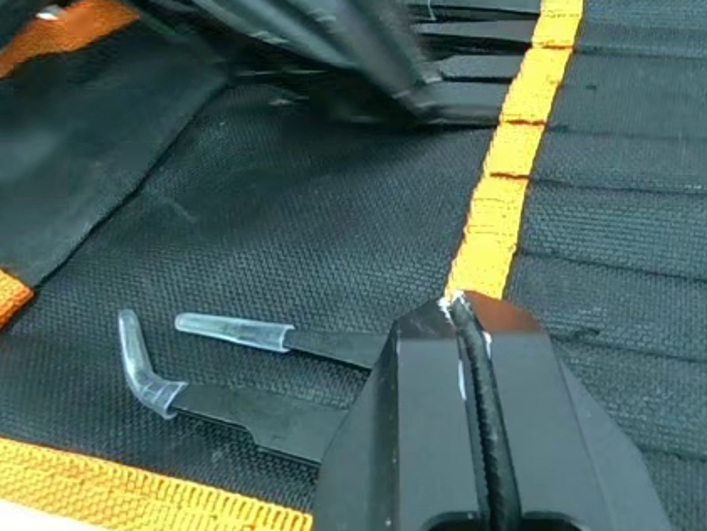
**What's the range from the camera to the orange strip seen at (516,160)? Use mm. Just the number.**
136

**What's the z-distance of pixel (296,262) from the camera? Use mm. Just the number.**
132

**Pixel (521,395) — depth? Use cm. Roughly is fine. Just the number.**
7

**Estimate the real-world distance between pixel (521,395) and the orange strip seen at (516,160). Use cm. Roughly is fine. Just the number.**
8

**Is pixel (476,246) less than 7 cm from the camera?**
no

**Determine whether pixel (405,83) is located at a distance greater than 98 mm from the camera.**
yes

